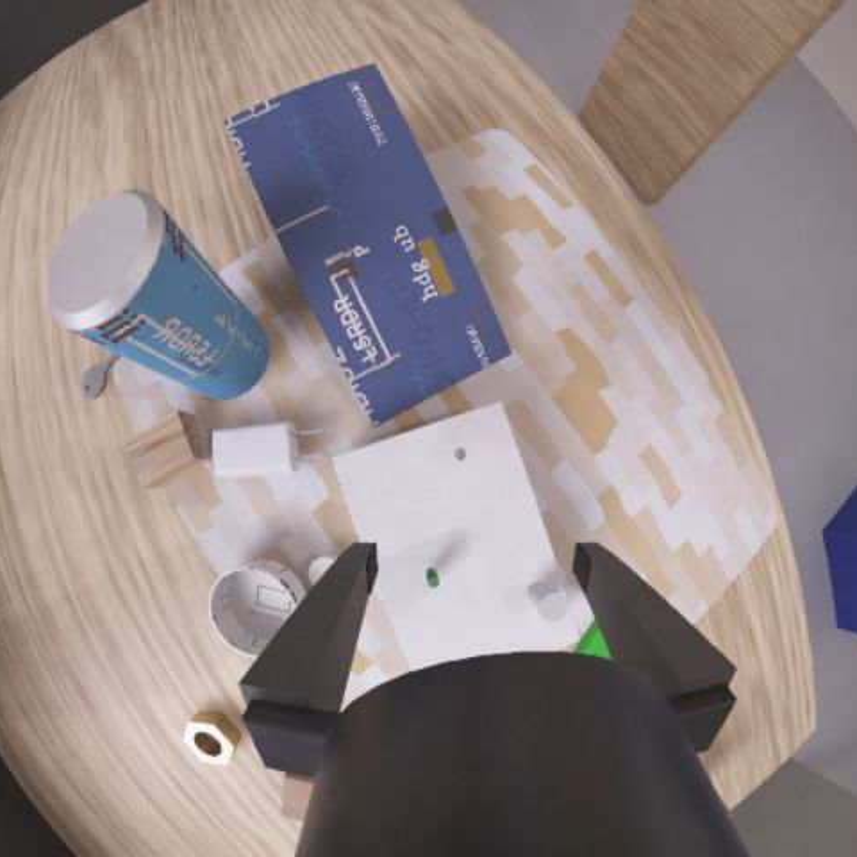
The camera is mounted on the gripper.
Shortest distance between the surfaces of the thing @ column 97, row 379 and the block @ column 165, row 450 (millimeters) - 54 mm
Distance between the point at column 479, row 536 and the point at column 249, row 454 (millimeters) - 124 mm
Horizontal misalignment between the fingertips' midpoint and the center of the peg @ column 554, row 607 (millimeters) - 51 mm
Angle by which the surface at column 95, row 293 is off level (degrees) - 1°
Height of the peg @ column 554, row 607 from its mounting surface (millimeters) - 22 mm
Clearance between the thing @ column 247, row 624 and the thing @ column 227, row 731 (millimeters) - 67 mm
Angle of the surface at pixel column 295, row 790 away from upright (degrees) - 89°
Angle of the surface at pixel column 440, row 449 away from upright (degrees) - 90°
